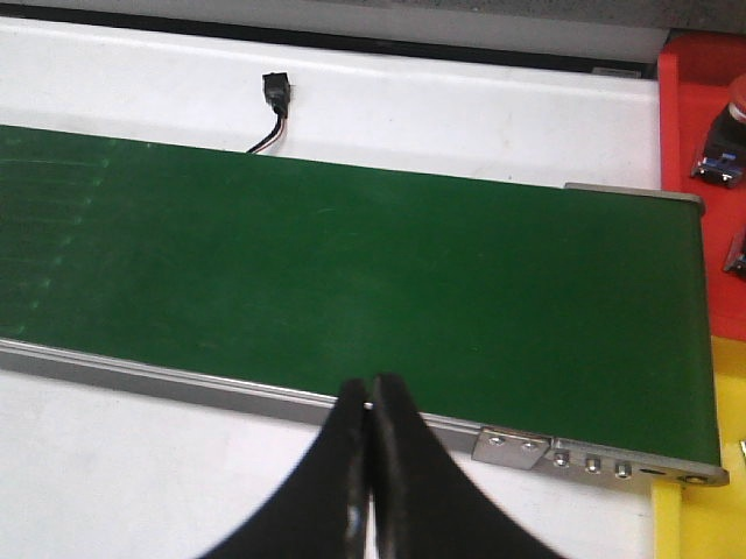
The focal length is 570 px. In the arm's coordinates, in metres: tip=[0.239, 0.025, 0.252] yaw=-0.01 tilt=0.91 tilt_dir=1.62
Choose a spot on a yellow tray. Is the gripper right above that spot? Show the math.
Yellow tray: at (701, 521)
Spot straight below the gripper: (414, 534)
Error right in the picture ≈ 0.154 m
Error up in the picture ≈ 0.012 m
Picture right, in the arm's axes = (cos(yaw), sin(yaw)) = (cos(-0.01), sin(-0.01)) = (1.000, -0.010)
Picture up, in the arm's axes = (-sin(yaw), cos(yaw)) = (0.010, 1.000)
Move = error right * picture right + error up * picture up = 0.154 * (1.000, -0.010) + 0.012 * (0.010, 1.000) = (0.154, 0.010) m
Target = tip + move = (0.239, 0.025) + (0.154, 0.010) = (0.393, 0.035) m
Length of the move = sqrt(0.154^2 + 0.010^2) = 0.154 m
Lined up (within 0.02 m)? 0.154 >= 0.02, so no
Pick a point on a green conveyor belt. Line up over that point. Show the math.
Green conveyor belt: at (534, 309)
Spot straight below the gripper: (414, 534)
Error right in the picture ≈ 0.070 m
Error up in the picture ≈ 0.108 m
Picture right, in the arm's axes = (cos(yaw), sin(yaw)) = (cos(-0.01), sin(-0.01)) = (1.000, -0.010)
Picture up, in the arm's axes = (-sin(yaw), cos(yaw)) = (0.010, 1.000)
Move = error right * picture right + error up * picture up = 0.070 * (1.000, -0.010) + 0.108 * (0.010, 1.000) = (0.071, 0.107) m
Target = tip + move = (0.239, 0.025) + (0.071, 0.107) = (0.310, 0.132) m
Length of the move = sqrt(0.071^2 + 0.107^2) = 0.128 m
Lined up already (within 0.02 m)? 0.128 >= 0.02, so no
